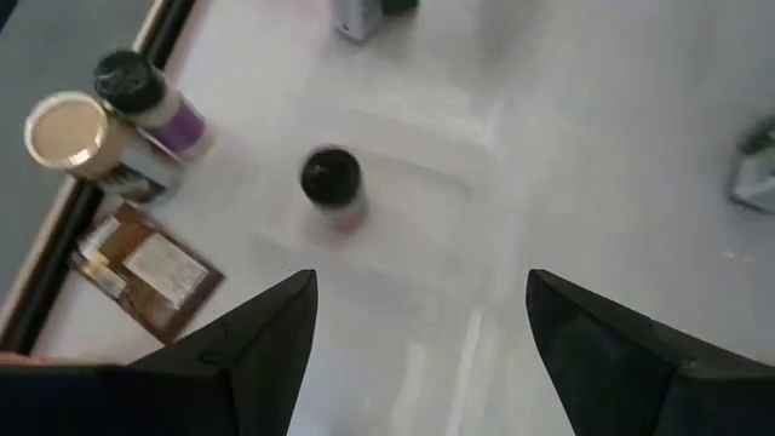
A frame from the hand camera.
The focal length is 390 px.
If a vertical line swept across the image from right to left, which would it hit last: the tan-capped jar located at 73,131 or the dark-capped spice jar located at 329,177?
=> The tan-capped jar
Which of the dark-capped spice jar located at 329,177 or the brown packet located at 147,273 would a right-to-left scan of the image pass over second?
=> The brown packet
In OpenGL-style texture coordinates with v = 0 at the bottom of the image, which has the greater v, the tan-capped jar located at 73,131 or the brown packet located at 147,273?
=> The tan-capped jar
In an upside-down mirrored copy of this picture, flipped only top to bottom, which half holds the brown packet located at 147,273: right or left?
=> Left
